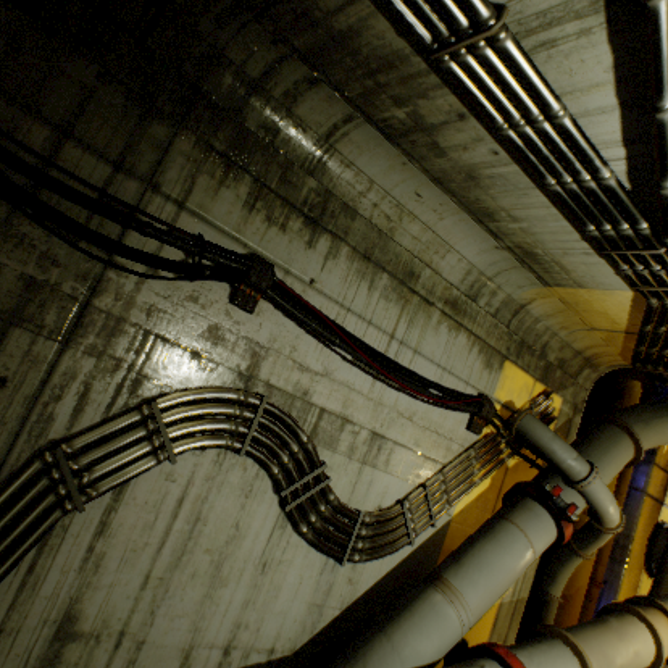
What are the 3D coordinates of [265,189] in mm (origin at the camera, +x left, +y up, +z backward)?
(504, 1059, -3663)

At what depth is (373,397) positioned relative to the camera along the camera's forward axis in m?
4.59

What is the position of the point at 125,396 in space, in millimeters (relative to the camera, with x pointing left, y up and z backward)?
(1337, -390, -3233)

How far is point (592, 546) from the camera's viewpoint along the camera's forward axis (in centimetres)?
612

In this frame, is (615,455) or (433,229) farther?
(615,455)

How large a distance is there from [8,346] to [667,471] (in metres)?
9.41

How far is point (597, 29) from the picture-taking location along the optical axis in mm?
2324

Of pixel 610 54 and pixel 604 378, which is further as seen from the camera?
pixel 604 378

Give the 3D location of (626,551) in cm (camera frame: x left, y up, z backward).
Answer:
(-423, -312, -819)

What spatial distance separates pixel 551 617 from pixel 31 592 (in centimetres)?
564

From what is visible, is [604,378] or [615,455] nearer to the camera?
[615,455]

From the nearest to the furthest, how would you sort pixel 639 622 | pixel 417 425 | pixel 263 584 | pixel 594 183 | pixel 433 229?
pixel 594 183 → pixel 263 584 → pixel 433 229 → pixel 417 425 → pixel 639 622

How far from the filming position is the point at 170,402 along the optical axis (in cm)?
334

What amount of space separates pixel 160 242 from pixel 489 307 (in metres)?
3.51

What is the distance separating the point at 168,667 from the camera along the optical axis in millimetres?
3687

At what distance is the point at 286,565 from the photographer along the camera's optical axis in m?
4.22

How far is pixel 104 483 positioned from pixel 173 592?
40.7 inches

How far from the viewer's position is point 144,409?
3246 mm

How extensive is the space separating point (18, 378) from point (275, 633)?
284 centimetres

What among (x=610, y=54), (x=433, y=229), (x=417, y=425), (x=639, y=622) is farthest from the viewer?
(x=639, y=622)

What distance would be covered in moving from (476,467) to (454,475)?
0.36 metres

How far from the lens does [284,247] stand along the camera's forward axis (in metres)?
3.83

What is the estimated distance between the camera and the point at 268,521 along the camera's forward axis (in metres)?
4.06
